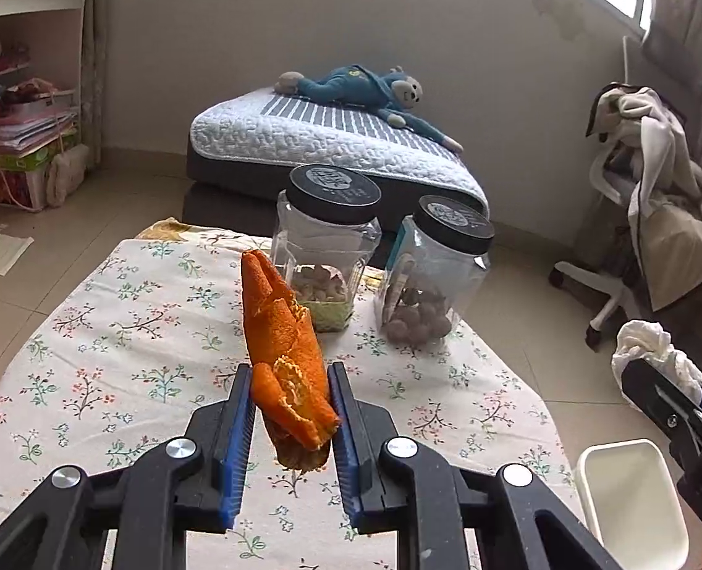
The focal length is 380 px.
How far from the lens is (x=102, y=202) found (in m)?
0.988

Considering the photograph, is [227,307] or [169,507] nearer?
[169,507]

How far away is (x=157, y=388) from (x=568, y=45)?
1.514 m

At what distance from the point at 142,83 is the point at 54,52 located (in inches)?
13.77

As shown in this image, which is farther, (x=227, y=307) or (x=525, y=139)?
(x=525, y=139)

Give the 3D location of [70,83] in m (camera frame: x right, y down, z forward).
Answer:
(-0.877, -0.668, 0.855)

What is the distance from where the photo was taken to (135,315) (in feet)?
1.209

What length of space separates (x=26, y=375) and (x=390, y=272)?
42.0 centimetres

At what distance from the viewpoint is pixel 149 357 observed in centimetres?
33.6

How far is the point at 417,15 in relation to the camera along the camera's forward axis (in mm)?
960

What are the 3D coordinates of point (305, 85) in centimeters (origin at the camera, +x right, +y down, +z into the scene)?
(-9.6, -48.5, 83.5)

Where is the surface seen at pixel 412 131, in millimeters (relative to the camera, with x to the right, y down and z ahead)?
(154, -359, 847)

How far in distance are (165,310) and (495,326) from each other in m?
0.874

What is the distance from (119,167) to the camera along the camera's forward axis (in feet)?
3.781

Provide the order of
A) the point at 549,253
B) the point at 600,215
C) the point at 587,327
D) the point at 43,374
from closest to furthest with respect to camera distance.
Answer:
the point at 43,374 → the point at 587,327 → the point at 600,215 → the point at 549,253

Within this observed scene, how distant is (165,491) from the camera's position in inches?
2.34

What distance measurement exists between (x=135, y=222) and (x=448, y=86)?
106.4 centimetres

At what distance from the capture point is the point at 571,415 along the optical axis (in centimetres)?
81.1

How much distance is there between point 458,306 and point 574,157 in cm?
122.3

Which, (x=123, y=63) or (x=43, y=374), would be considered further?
(x=123, y=63)

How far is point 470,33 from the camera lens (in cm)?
99.0

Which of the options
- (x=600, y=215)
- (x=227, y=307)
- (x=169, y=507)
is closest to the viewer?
(x=169, y=507)

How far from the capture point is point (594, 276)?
1243mm
